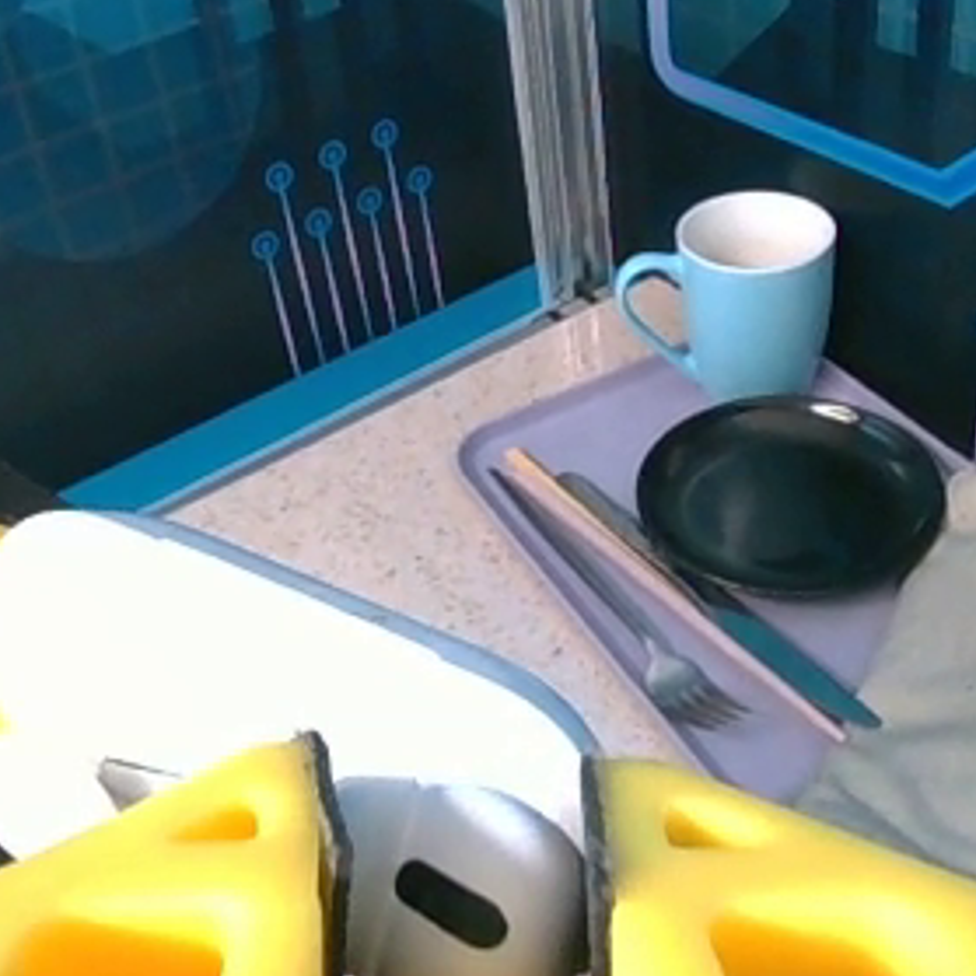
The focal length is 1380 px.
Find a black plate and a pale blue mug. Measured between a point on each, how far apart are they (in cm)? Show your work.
Black plate: pixel (788, 491), depth ~ 69.9 cm
Pale blue mug: pixel (743, 285), depth ~ 70.8 cm
Offset across the image ~ 10.8 cm
Depth offset = 70.8 - 69.9 = 0.9 cm
Total distance = sqrt(offset across the image**2 + depth offset**2) = sqrt(10.8**2 + 0.9**2) = 10.8 cm
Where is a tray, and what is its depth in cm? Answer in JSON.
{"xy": [557, 432], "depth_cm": 77.0}
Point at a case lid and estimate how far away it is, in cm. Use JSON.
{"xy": [253, 641], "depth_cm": 10.8}
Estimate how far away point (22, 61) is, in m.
0.70
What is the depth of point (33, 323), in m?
0.76
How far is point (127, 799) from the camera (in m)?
0.11
